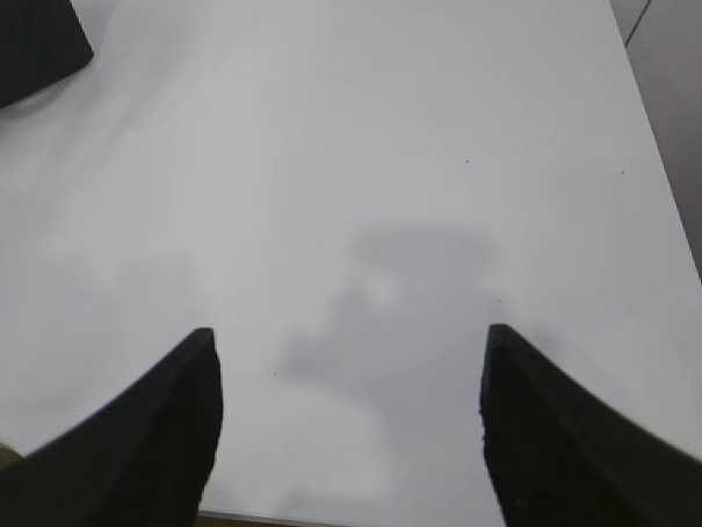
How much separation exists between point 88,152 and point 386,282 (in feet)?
0.85

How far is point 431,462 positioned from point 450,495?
0.067ft

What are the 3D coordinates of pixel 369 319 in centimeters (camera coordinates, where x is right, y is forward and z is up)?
(1.3, 39.4, -3.9)

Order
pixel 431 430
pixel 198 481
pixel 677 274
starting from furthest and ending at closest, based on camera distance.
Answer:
pixel 677 274, pixel 431 430, pixel 198 481

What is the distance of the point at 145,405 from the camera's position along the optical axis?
0.09 meters

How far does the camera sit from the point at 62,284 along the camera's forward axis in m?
0.39

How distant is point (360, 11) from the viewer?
584 millimetres

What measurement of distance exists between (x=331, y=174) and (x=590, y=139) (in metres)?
0.24

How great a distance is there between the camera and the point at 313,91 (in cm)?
51.3

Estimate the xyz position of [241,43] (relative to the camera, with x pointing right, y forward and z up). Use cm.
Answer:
(-10.4, 54.2, 21.1)

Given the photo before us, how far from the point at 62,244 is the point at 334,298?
19.7cm

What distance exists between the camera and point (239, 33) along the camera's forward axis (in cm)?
55.0

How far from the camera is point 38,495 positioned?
2.62 inches

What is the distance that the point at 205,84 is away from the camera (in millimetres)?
507

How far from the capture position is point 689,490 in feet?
0.22

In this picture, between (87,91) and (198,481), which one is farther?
(87,91)

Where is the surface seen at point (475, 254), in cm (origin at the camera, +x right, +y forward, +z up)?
(9.4, 43.1, 0.7)

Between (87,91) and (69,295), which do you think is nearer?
(69,295)

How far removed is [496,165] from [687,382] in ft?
0.71

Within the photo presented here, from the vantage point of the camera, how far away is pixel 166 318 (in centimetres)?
38.3

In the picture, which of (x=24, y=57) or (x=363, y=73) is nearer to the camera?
(x=24, y=57)

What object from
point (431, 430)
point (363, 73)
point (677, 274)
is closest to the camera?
point (431, 430)

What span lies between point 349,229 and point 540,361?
33.7 cm
